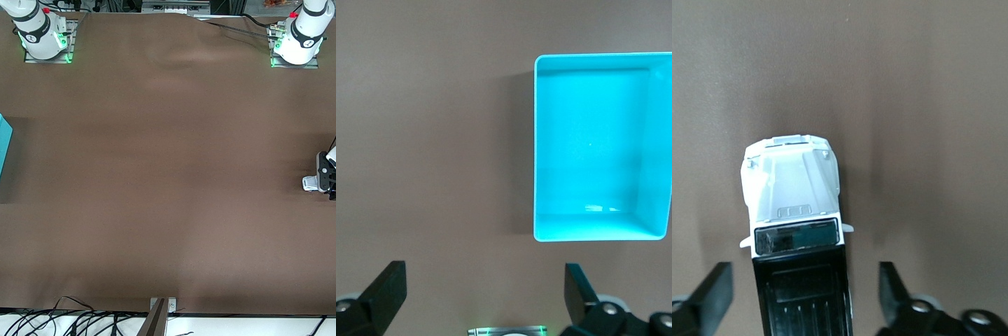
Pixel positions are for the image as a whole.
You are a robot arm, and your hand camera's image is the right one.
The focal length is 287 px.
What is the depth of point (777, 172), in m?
0.141
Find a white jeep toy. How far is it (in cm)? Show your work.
Pixel: (796, 233)
Edge pixels: (749, 235), (842, 235)
Size in pixels = 842 − 749 = 93 px
Actual size ≈ 4.4 cm
Depth = focal length × actual size / size in pixels = 287 × 4.4 / 93 = 13.6 cm
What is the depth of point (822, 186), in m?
0.144
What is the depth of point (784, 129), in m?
0.171
